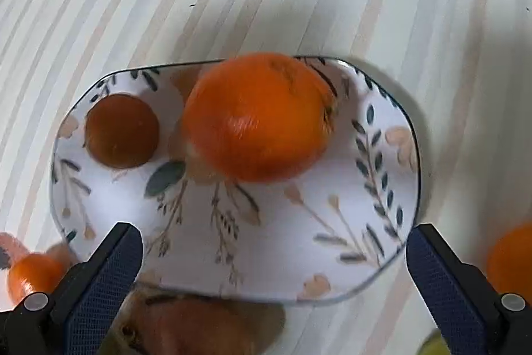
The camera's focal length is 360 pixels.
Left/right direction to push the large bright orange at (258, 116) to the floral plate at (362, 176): right.
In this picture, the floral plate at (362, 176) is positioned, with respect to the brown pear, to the right.
